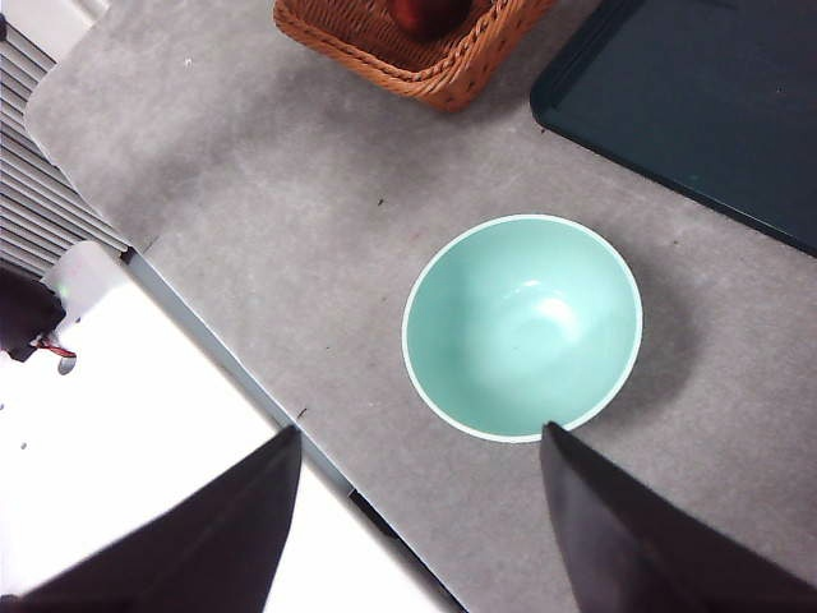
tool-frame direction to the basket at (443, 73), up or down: up
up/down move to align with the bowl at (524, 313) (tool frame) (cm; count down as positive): 5.7
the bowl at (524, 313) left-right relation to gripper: right
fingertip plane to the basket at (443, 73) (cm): 28.2
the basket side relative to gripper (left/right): right
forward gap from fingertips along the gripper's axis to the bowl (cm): 21.5
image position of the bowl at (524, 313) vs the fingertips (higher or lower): higher
